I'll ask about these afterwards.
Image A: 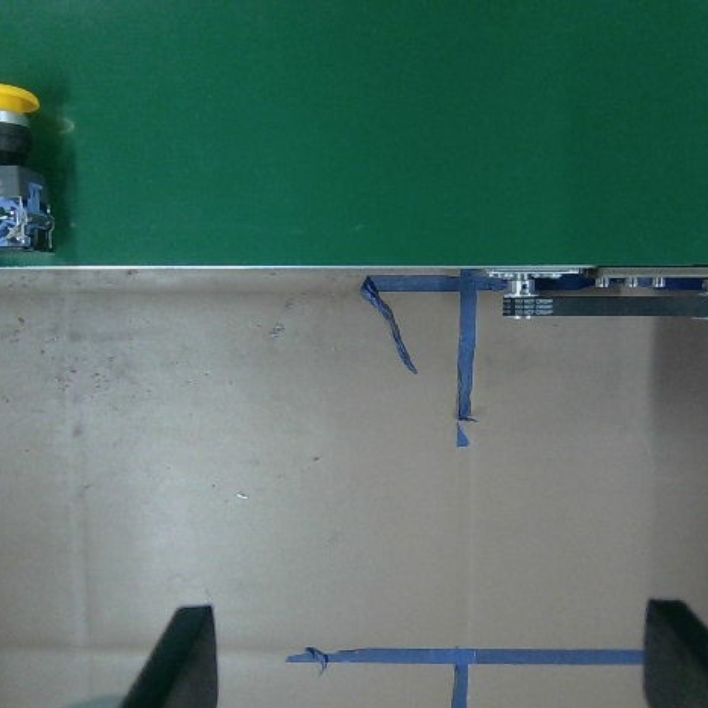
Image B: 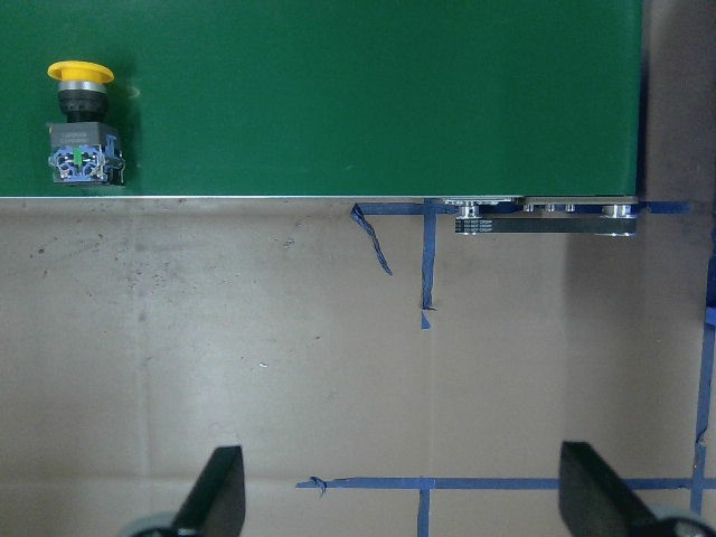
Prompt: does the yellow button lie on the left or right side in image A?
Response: left

